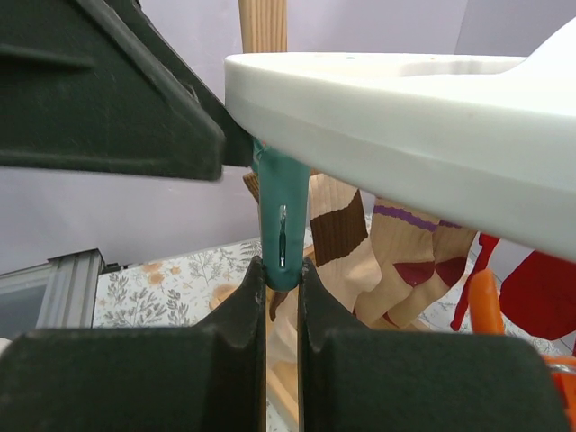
(1) Find the distance between the spot at pixel <311, 79> and the spot at pixel <194, 249>.
(A) 138.3 centimeters (B) 261.5 centimeters (C) 73.1 centimeters (D) 494.7 centimeters
Solution: (C) 73.1 centimeters
(2) Find the distance between the spot at pixel <237, 28> and the spot at pixel <204, 25>.
(A) 4.9 centimeters (B) 7.6 centimeters (C) 2.0 centimeters (D) 3.1 centimeters
Solution: (A) 4.9 centimeters
(3) Find the distance between the spot at pixel <326, 144> and the spot at pixel <133, 112>.
(A) 2.4 centimeters (B) 4.4 centimeters
Solution: (B) 4.4 centimeters
(4) Does the spot at pixel <95, 213> appear closer to the camera than the spot at pixel <204, 25> in this picture?
(A) Yes (B) No
Solution: (B) No
(5) Check if the spot at pixel <194, 249> is closer to camera than the spot at pixel <237, 28>.
(A) No (B) Yes
Solution: (A) No
